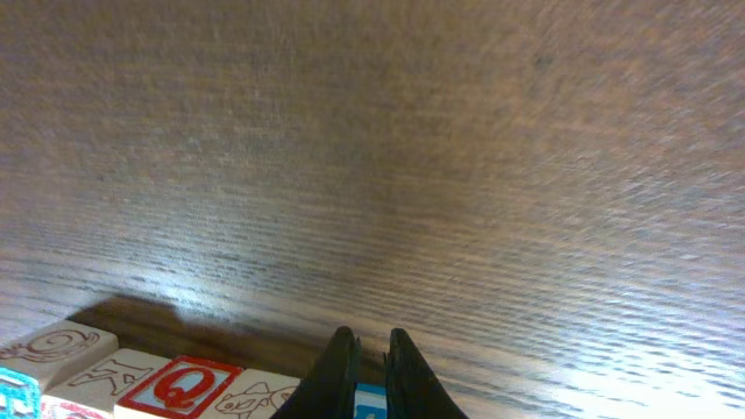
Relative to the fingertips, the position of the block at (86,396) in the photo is lower.
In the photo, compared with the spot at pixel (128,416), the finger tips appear higher.
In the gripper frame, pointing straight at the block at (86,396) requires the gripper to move down.
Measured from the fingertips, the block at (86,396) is 10 centimetres away.
